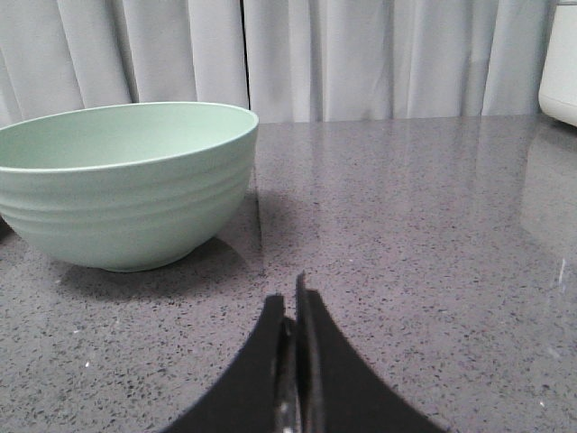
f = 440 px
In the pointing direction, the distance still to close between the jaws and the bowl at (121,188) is 13.5cm.
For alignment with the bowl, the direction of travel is left.
